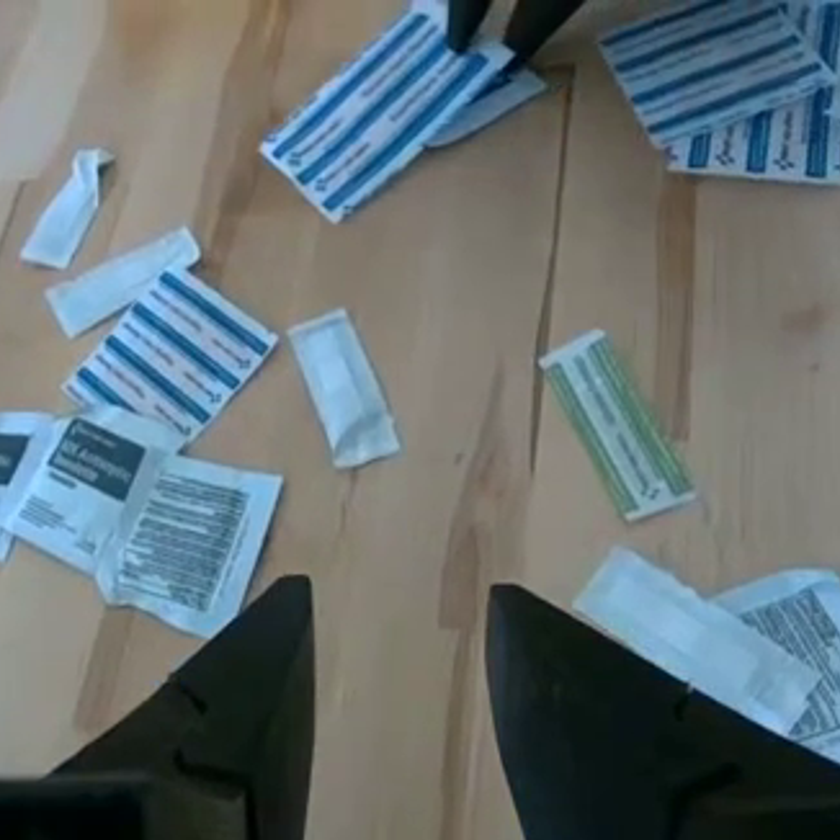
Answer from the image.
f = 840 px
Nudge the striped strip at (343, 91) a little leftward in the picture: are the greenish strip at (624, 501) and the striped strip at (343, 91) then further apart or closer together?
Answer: further apart
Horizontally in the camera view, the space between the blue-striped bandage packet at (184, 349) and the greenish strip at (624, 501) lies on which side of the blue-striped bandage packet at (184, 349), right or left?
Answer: right
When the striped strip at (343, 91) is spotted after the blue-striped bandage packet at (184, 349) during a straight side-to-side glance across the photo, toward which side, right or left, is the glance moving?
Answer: right
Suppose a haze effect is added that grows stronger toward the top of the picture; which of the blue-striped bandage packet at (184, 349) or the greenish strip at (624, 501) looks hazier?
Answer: the blue-striped bandage packet
